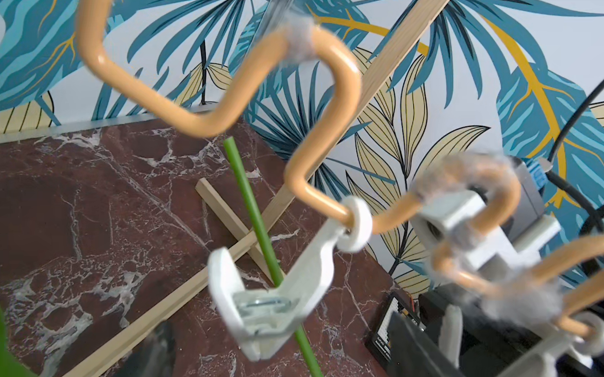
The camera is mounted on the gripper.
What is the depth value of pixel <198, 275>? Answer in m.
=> 0.399
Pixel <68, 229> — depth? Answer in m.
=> 0.382
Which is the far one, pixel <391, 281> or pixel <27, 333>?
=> pixel <391, 281>
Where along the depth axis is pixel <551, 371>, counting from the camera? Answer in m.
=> 0.139
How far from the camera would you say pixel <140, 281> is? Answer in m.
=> 0.398
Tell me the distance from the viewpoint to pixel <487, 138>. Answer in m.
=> 0.578
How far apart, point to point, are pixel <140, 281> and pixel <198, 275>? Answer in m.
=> 0.076
